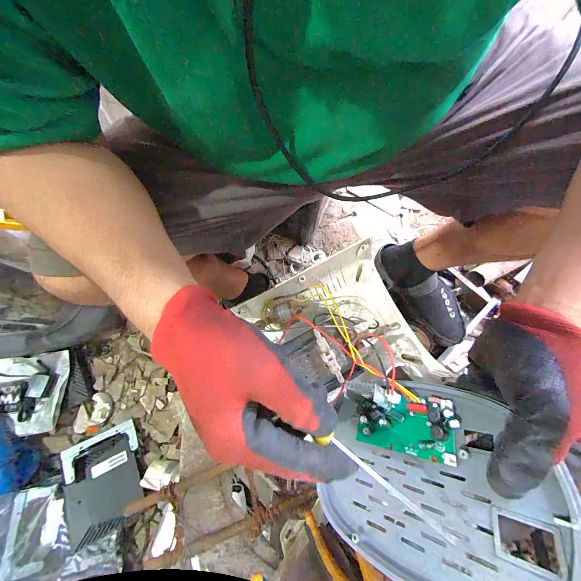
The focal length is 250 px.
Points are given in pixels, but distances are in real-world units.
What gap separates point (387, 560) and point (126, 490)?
2.277 ft

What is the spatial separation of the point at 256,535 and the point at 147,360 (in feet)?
1.80

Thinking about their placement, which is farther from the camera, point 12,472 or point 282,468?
point 12,472

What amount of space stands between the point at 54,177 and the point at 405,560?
0.41 meters

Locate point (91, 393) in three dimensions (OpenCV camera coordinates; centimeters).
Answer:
(-55.8, 28.8, 70.7)

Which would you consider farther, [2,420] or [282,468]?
[2,420]

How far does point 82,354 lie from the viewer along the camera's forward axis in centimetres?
70.5

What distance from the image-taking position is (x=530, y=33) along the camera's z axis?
10.51 inches

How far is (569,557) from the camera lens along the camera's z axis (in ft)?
0.49

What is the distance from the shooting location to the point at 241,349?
159 mm

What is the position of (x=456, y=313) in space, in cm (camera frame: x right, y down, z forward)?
(39.3, 5.5, 59.9)

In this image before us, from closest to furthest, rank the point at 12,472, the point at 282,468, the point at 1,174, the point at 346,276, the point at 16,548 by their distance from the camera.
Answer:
the point at 282,468
the point at 1,174
the point at 346,276
the point at 16,548
the point at 12,472

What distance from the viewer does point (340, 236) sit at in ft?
2.56

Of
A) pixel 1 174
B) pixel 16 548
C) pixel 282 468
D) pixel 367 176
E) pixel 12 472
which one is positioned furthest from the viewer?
pixel 12 472

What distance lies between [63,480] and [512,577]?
853 millimetres

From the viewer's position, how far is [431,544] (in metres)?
0.20

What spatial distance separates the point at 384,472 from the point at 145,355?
717mm

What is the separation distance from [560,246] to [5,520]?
107.2cm

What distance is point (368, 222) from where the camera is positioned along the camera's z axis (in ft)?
2.61

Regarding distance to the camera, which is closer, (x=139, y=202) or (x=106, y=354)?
(x=139, y=202)

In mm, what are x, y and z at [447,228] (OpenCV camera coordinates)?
(286, -113, 460)

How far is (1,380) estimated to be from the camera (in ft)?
2.11

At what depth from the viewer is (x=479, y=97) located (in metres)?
0.28
